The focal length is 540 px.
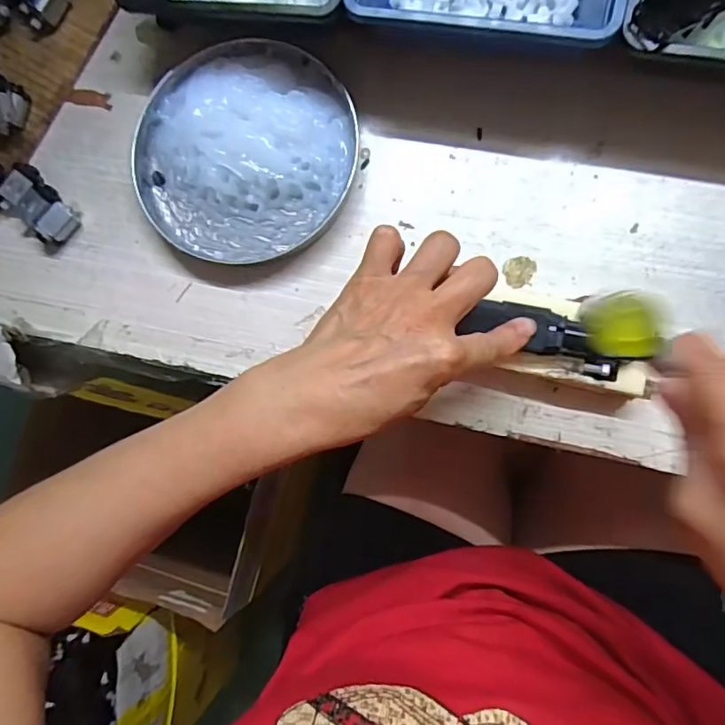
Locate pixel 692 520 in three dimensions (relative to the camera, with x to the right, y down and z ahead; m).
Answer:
(0.119, 0.057, 0.196)

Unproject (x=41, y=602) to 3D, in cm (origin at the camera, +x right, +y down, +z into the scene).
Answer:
(-14.5, 10.8, 24.5)

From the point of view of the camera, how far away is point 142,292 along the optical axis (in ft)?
1.194

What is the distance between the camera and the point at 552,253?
13.00 inches

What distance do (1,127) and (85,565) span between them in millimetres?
305

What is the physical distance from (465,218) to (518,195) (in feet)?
0.112

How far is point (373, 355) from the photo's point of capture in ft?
0.790

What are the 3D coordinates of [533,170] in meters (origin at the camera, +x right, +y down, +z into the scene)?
(0.106, -0.119, 0.336)

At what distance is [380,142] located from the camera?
35.2 centimetres

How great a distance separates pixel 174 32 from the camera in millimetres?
381

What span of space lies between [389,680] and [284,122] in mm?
313

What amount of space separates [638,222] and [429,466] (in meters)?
0.252

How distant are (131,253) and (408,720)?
31.8 centimetres

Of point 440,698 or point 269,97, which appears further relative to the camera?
point 269,97

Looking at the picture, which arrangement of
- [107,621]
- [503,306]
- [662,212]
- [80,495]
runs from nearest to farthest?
[80,495]
[503,306]
[662,212]
[107,621]

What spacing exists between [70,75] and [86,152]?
2.21 inches

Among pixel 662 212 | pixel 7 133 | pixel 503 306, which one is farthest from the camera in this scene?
pixel 7 133

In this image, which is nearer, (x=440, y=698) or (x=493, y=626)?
(x=440, y=698)

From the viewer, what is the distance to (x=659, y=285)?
321mm

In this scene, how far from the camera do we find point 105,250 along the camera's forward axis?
0.371m

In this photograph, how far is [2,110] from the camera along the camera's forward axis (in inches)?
13.91

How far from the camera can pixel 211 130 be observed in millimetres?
342
